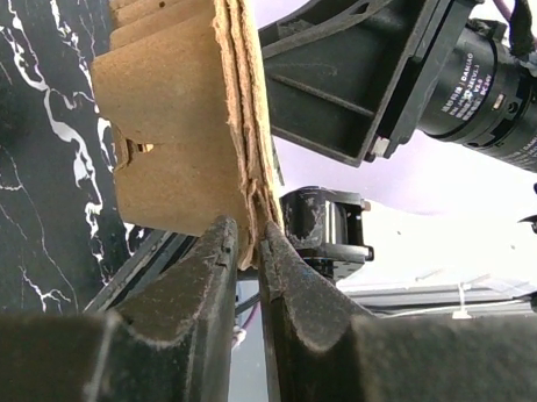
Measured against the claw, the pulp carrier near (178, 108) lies left.
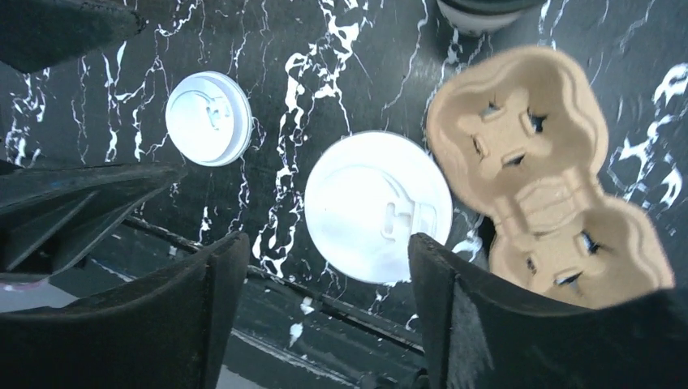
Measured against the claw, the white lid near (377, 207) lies right.
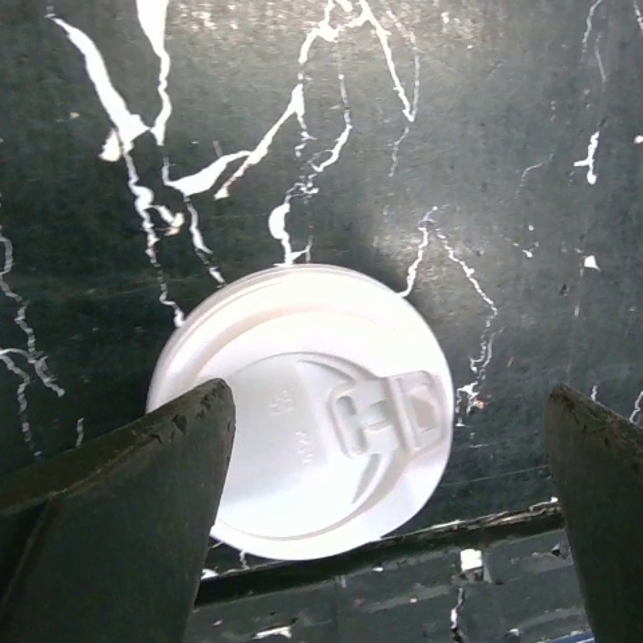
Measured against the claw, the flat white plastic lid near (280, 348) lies left.
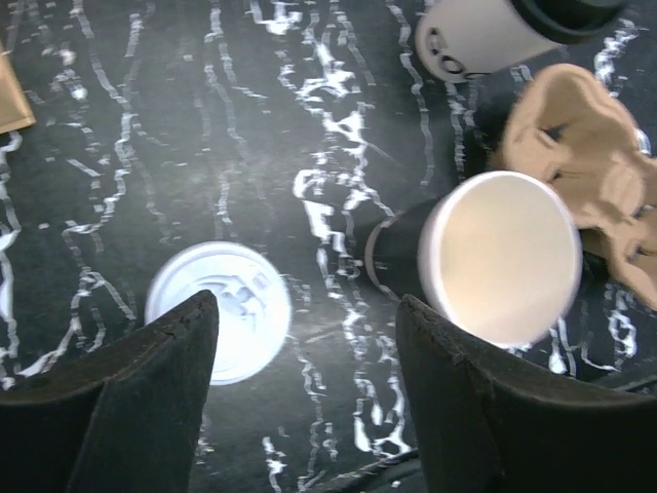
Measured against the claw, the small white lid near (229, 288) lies left.
